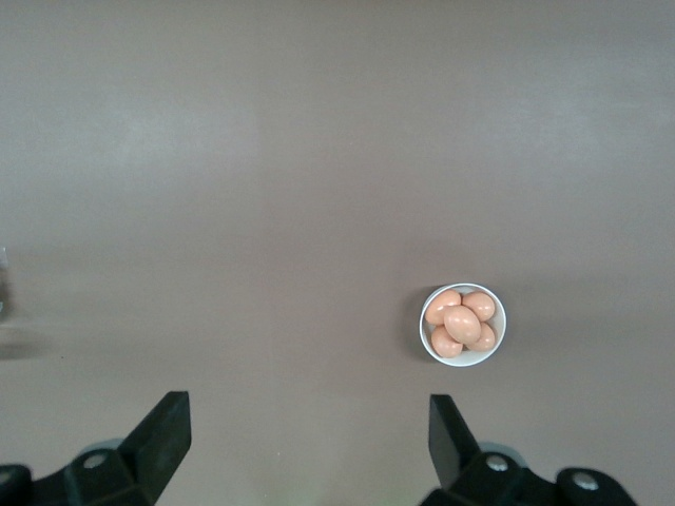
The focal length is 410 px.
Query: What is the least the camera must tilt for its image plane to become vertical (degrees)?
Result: 81°
